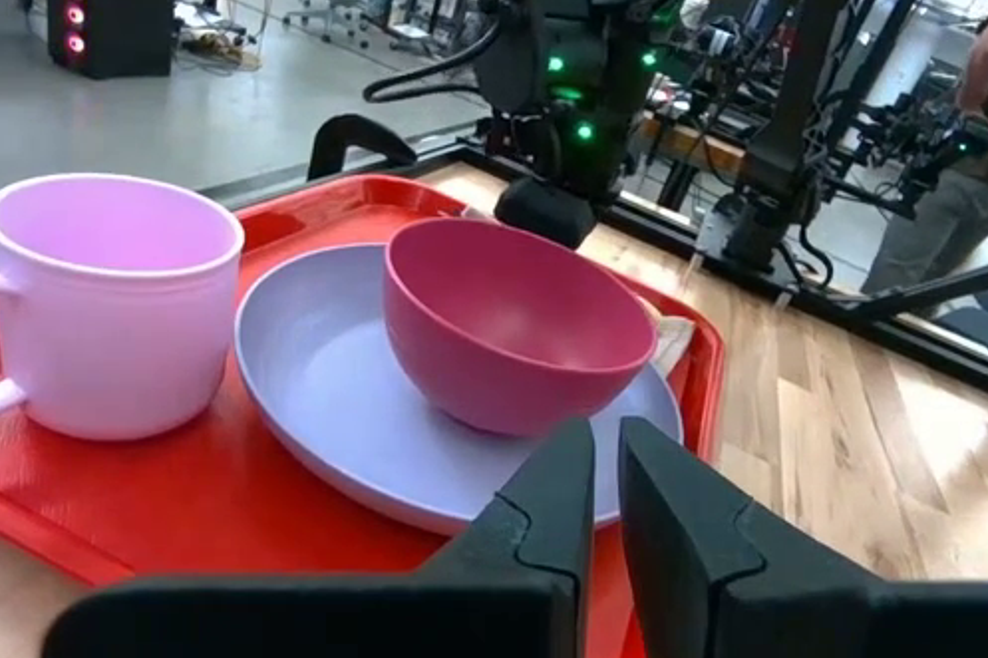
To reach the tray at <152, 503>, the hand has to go left.
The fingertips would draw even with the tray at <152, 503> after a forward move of 125 mm.
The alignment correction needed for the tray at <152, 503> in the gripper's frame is 174 mm to the left and 96 mm down.
